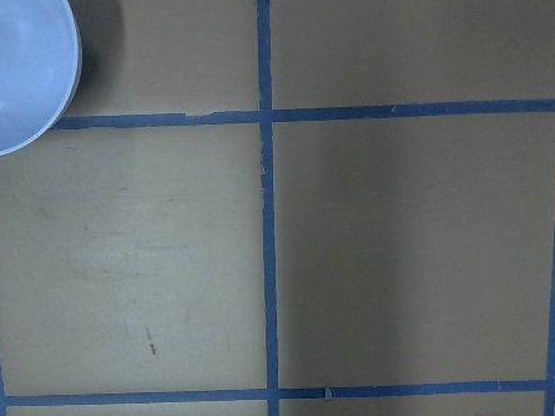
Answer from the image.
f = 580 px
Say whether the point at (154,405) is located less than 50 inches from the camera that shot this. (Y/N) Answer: Y
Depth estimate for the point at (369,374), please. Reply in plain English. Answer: Depth: 19.8 inches.
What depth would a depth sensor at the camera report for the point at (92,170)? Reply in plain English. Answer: Somewhere near 18.3 inches.
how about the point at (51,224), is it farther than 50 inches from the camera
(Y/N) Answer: N
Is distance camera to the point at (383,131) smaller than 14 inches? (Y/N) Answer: N
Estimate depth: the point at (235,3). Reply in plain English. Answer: Roughly 17.8 inches.
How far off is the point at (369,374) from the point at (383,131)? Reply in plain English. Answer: I get 8.2 inches.
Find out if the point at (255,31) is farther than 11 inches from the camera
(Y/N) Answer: Y
